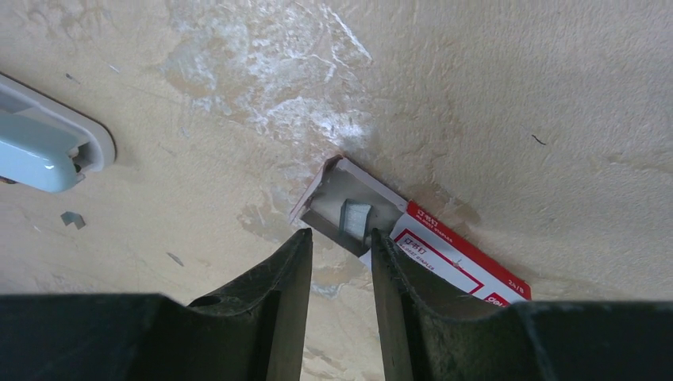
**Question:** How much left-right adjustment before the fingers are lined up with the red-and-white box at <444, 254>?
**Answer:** Right: 4.5cm.

